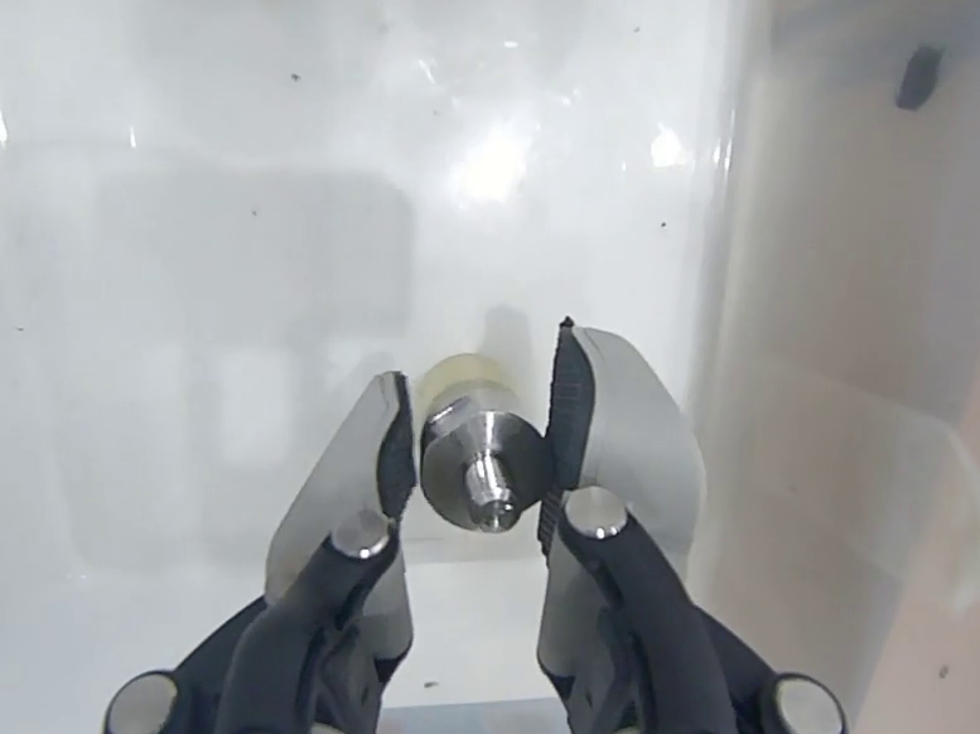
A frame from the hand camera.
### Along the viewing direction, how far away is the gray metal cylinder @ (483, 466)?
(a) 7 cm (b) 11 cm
b

